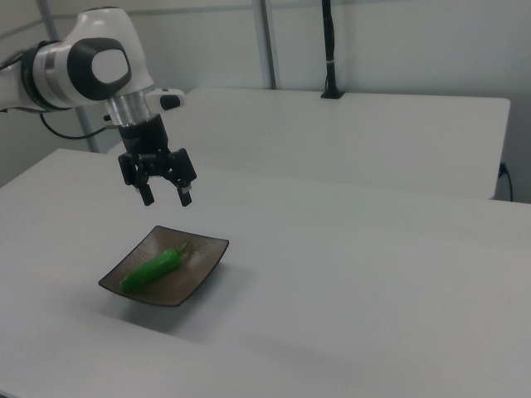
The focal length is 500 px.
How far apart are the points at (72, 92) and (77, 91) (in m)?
0.009
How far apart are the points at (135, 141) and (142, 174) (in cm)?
8.1
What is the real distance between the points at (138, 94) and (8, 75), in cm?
18.7
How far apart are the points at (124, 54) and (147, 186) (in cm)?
26.7
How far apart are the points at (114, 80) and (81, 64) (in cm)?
5.2
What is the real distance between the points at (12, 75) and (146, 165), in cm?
25.4
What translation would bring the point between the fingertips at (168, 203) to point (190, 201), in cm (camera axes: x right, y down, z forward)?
4.5, -0.3, -2.2
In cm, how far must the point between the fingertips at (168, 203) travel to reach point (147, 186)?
5.5
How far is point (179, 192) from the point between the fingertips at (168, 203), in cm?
5.6
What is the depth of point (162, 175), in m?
0.881
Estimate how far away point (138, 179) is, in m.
0.914
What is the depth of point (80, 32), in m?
0.737
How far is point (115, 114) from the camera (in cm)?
82.6
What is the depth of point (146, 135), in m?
0.844
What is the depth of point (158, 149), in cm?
86.5
